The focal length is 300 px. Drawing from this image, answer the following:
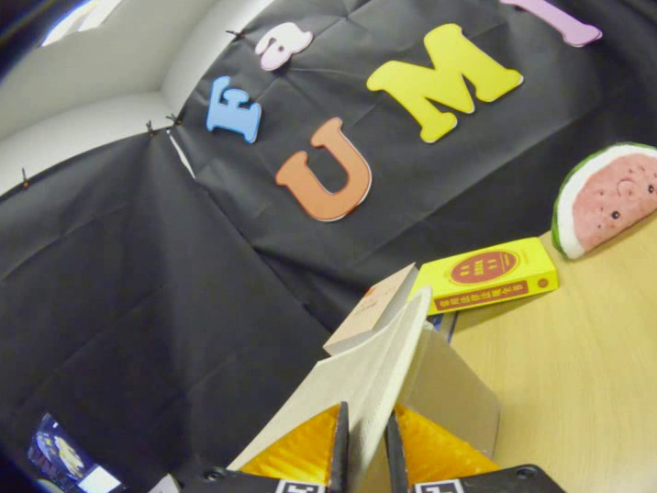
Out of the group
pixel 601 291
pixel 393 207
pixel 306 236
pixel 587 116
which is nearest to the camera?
pixel 601 291

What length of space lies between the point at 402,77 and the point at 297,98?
0.365 metres

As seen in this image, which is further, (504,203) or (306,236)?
(306,236)

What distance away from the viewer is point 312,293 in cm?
115.9

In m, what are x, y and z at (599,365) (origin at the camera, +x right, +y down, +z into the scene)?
(0.288, 0.144, 0.189)

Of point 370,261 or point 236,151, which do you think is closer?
point 370,261

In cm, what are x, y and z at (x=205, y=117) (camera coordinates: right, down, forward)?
(-58.1, -66.8, 113.2)

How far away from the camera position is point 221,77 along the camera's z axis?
100.7cm

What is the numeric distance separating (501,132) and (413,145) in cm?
25.0

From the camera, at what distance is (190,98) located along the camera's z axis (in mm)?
1143

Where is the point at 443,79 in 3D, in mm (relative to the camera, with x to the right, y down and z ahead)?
(283, -536, 637)

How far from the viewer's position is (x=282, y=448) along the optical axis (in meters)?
0.093

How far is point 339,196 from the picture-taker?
94.9 centimetres

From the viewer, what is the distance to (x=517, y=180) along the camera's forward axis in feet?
2.103

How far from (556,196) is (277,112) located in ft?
3.074

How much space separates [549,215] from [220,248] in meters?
1.109

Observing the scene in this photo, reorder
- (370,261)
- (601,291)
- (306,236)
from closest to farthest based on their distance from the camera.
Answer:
(601,291) < (370,261) < (306,236)

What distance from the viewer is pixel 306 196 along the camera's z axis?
1.019 m

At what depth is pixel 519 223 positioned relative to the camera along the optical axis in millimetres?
675

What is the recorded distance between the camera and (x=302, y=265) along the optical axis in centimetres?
111.5

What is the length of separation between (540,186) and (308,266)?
32.73 inches

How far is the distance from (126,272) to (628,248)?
133.8cm

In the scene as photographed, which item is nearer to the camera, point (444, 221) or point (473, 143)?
point (473, 143)
